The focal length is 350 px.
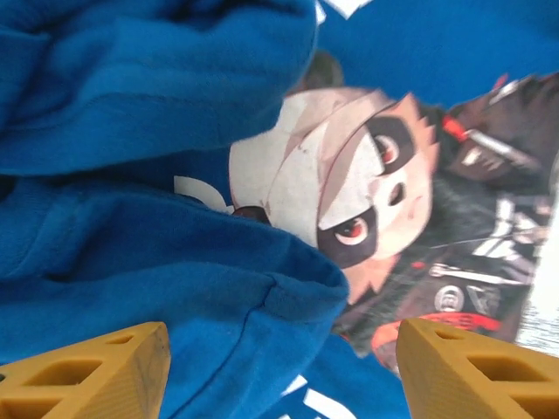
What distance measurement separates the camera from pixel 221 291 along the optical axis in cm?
10.3

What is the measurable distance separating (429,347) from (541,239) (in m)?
0.09

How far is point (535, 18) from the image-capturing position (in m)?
0.12

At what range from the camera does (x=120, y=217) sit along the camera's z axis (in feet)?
0.36

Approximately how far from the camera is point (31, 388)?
6.1 centimetres

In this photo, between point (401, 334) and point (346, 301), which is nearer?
point (401, 334)

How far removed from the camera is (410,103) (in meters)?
0.13

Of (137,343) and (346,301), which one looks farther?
(346,301)

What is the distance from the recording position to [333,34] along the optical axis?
0.12 metres

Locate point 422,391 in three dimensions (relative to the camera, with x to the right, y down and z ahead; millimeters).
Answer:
(34, 42, 79)

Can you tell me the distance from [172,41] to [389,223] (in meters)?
0.10

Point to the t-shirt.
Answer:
(156, 262)

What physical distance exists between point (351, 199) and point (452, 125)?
46mm

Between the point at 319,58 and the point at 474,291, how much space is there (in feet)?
0.35

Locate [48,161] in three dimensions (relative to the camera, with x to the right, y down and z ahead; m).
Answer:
(-0.061, -0.013, 0.092)

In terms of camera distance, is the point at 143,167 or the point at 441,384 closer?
the point at 441,384

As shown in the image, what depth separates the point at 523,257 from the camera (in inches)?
5.33

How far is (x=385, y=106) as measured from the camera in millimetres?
126
